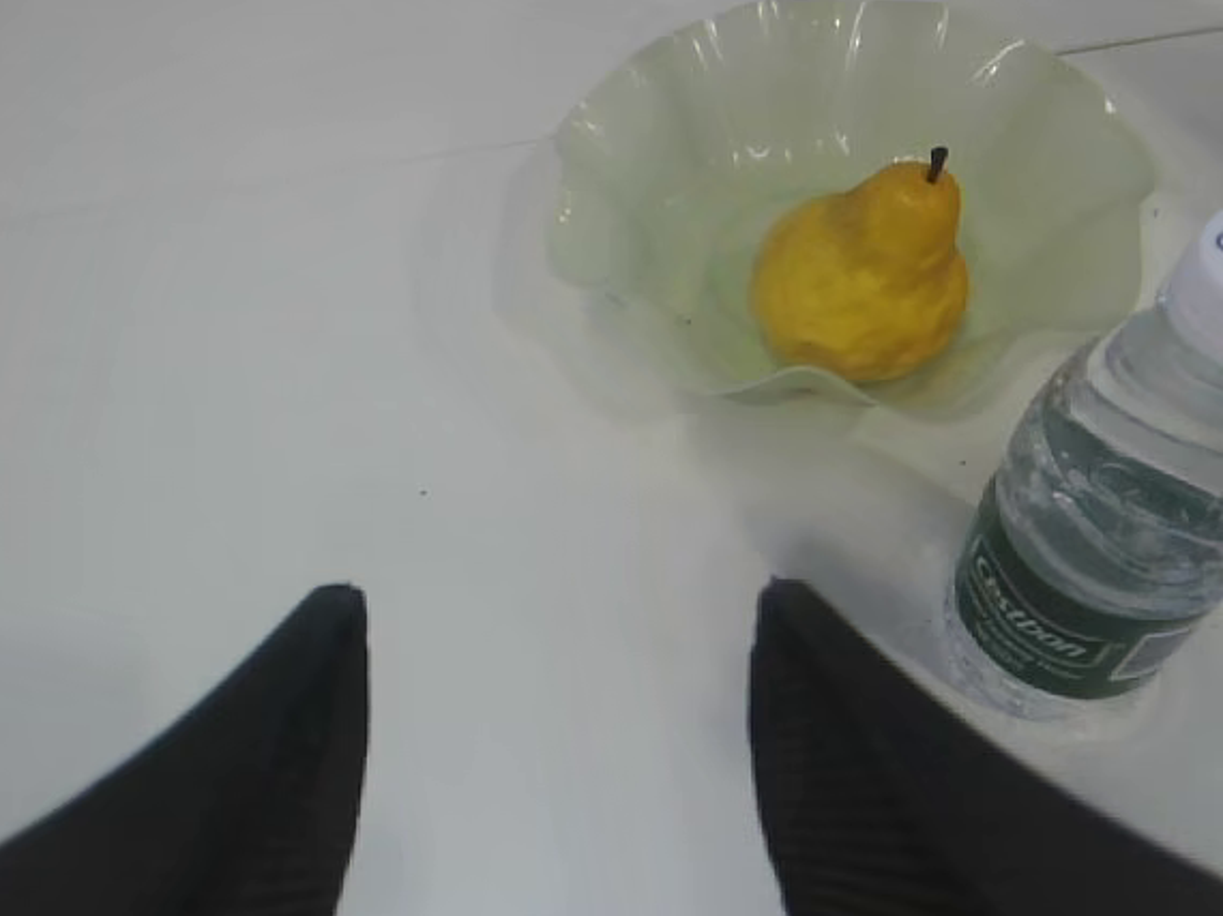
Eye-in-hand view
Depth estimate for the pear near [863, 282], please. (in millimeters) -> 352 mm.
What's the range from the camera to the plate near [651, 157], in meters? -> 0.450 m.
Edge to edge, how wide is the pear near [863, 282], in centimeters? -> 7.0 cm.
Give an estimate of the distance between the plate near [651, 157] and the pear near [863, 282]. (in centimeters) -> 13.1 cm.
